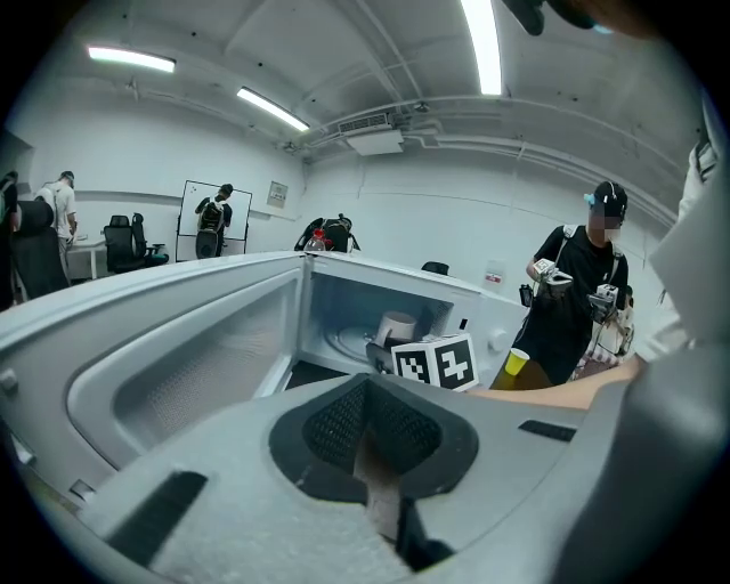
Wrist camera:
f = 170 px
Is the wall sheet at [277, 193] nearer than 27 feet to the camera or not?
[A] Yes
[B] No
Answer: [A] Yes
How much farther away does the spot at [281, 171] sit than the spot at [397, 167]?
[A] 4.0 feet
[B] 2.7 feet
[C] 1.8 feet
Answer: [C] 1.8 feet
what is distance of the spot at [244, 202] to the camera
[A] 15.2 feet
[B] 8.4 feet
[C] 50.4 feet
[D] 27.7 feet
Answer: [B] 8.4 feet
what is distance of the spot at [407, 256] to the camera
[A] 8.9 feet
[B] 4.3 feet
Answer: [A] 8.9 feet
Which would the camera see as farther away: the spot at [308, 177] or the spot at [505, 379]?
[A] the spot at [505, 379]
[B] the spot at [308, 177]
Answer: [B] the spot at [308, 177]
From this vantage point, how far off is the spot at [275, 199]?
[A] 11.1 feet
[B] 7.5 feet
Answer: [A] 11.1 feet
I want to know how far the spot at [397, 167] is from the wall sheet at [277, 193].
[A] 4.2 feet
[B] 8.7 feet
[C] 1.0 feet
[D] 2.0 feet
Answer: [B] 8.7 feet
